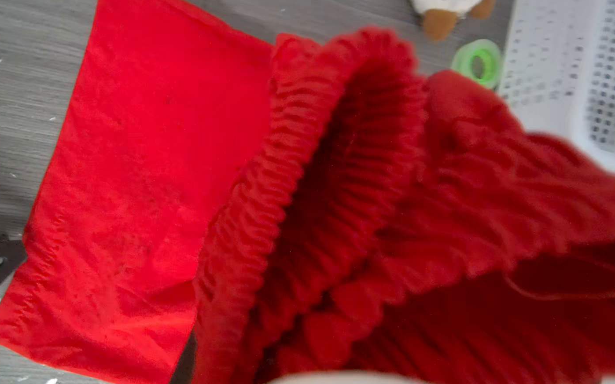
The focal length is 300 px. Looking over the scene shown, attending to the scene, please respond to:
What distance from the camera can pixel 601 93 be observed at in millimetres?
279

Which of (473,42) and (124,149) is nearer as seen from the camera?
(124,149)

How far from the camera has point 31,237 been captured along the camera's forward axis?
0.21 m

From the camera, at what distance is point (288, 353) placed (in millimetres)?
59

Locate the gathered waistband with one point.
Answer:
(349, 181)

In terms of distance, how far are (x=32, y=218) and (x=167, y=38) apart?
0.587 feet

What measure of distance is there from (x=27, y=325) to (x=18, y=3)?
0.25m

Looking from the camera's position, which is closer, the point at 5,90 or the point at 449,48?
the point at 5,90

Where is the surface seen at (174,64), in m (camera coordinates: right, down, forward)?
(-0.114, -0.103, 0.232)

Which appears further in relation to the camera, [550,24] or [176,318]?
[550,24]

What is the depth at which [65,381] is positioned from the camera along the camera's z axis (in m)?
0.25

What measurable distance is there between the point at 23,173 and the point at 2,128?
0.04 metres

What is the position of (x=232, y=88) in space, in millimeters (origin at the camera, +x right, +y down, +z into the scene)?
(-69, -87, 253)

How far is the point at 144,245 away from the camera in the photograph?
9.35 inches

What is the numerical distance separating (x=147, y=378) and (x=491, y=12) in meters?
0.48

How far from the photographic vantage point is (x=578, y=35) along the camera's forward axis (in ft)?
0.98

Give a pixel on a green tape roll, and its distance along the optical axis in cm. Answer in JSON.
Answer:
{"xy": [479, 64], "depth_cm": 34.2}

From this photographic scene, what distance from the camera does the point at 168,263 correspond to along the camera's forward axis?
24.6cm

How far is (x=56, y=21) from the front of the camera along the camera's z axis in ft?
0.69
